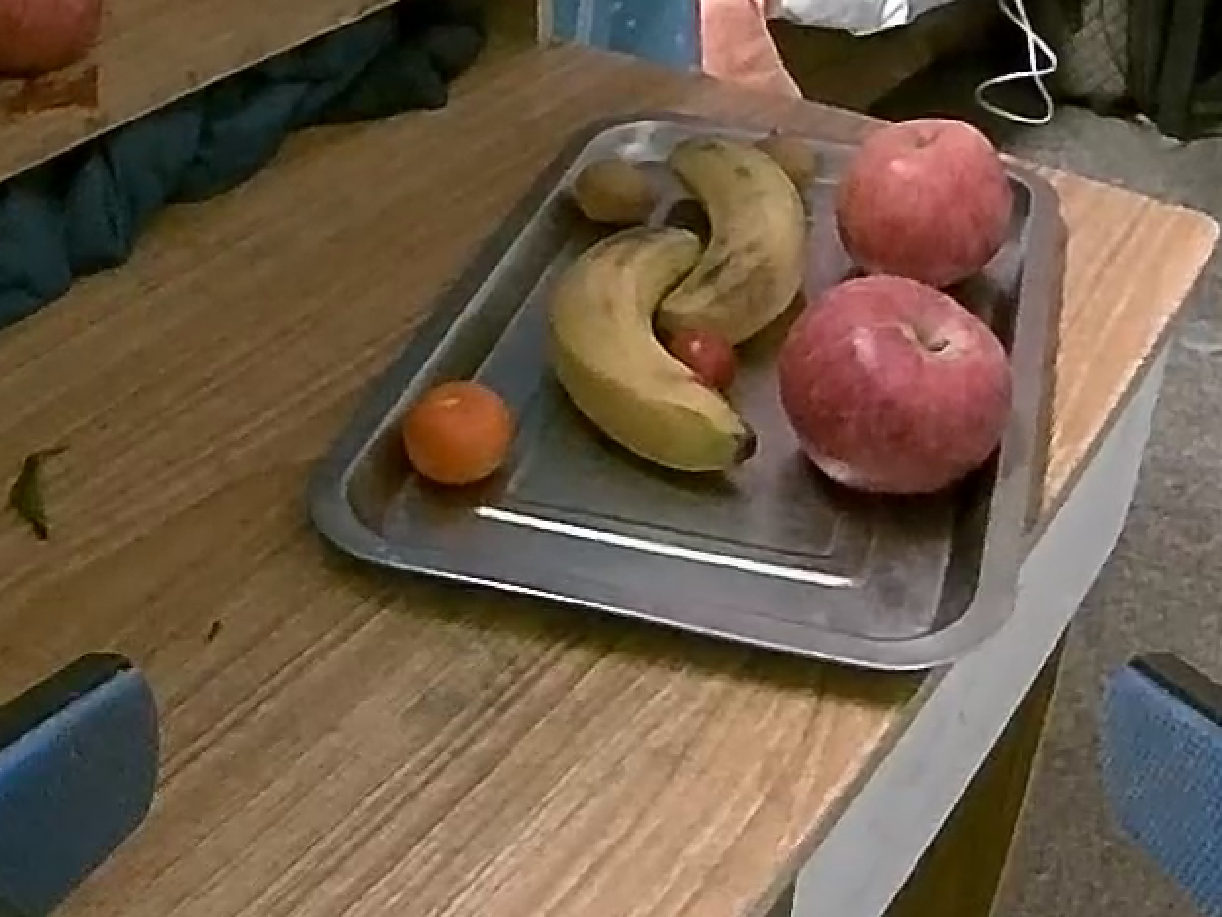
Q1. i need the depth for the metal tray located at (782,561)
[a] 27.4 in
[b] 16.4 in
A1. [b] 16.4 in

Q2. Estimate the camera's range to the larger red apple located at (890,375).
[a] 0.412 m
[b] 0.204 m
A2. [a] 0.412 m

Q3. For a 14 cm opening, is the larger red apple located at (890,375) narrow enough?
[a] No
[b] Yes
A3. [b] Yes

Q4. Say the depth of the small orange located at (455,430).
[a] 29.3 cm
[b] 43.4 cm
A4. [b] 43.4 cm

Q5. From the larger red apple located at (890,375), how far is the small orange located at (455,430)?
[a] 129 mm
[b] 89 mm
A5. [a] 129 mm

